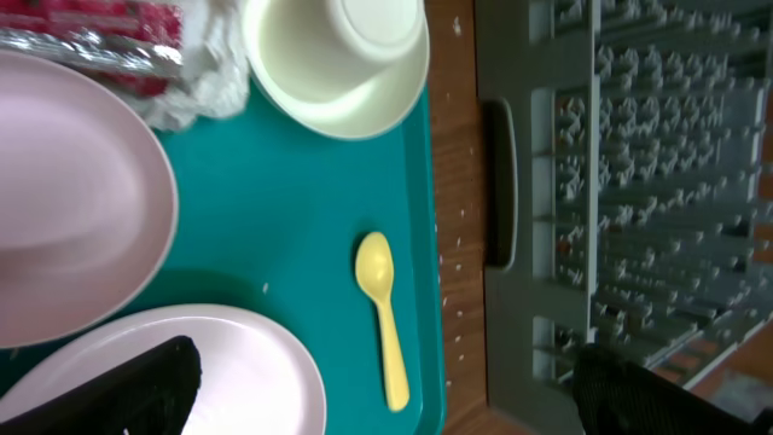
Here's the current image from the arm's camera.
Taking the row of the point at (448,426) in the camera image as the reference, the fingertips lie above it.
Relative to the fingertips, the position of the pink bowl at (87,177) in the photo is higher.
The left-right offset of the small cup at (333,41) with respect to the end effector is 25 mm left.
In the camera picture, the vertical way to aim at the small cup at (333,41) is up.
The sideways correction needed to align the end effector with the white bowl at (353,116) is 20 mm left.
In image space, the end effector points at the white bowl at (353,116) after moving up.
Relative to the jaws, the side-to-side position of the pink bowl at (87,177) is 154 mm left.
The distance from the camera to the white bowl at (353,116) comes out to 232 mm.
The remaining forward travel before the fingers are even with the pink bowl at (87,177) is 118 mm.
